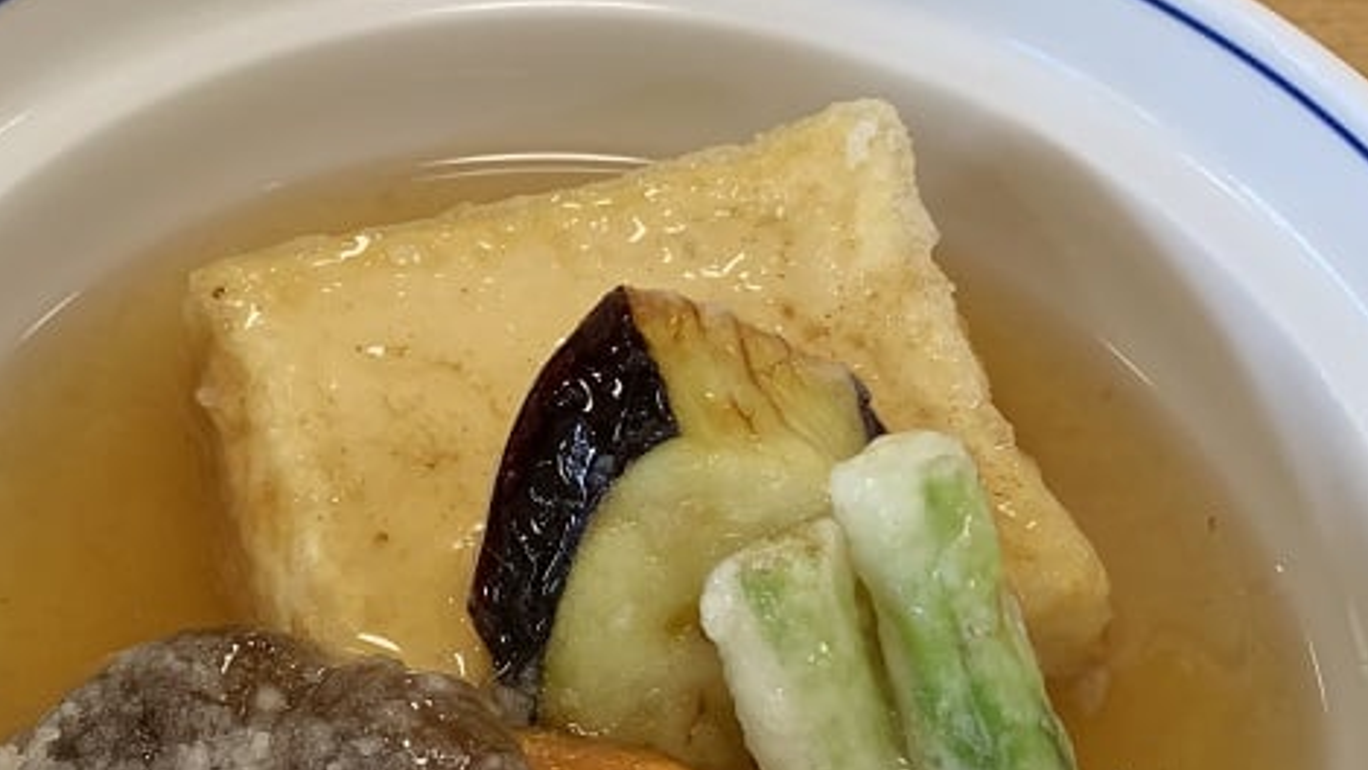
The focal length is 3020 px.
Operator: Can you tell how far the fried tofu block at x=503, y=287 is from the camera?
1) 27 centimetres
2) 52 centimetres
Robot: 1
